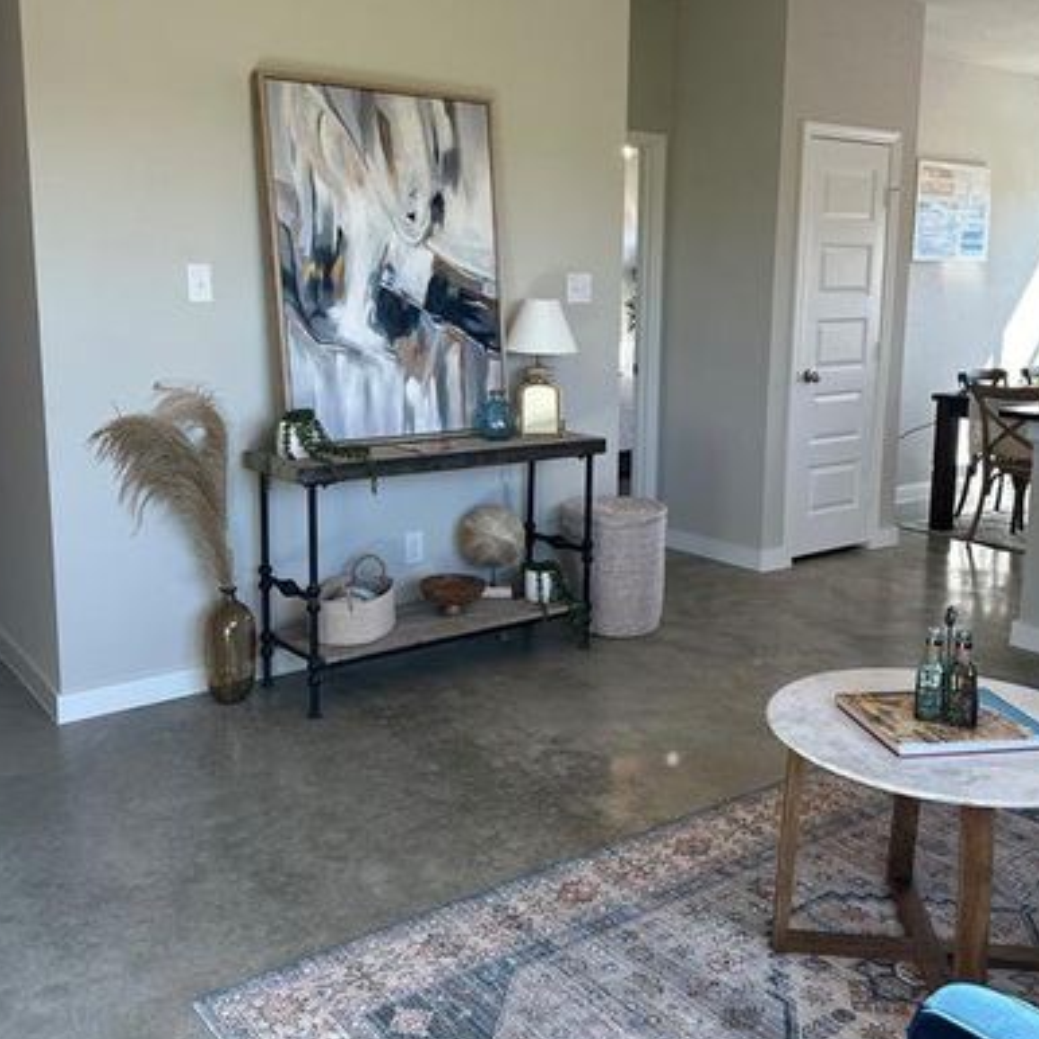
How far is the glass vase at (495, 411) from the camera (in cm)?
420.1
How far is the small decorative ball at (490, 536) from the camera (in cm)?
439.1
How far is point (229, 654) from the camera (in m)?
3.730
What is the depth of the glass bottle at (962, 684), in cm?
224.6
